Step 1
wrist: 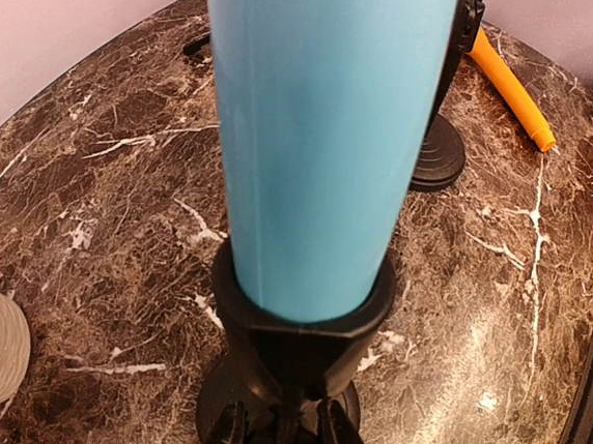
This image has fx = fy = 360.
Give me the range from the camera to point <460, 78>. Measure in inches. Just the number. 16.7
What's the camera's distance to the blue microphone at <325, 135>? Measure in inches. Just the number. 1.8
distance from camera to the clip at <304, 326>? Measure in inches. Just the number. 2.7
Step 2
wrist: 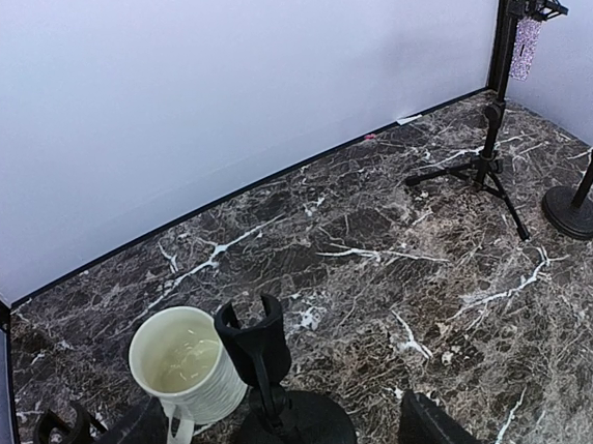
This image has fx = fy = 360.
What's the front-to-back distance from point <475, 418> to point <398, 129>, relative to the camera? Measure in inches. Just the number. 14.1
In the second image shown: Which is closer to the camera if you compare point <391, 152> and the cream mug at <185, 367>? cream mug at <185, 367>
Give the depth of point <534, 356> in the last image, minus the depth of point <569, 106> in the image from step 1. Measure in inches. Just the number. -4.6
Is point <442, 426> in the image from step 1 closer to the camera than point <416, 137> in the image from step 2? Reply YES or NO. YES
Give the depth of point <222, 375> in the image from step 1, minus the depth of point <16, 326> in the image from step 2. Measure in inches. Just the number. -7.0
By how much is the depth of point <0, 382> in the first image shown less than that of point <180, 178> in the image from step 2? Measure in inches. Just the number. 13.1
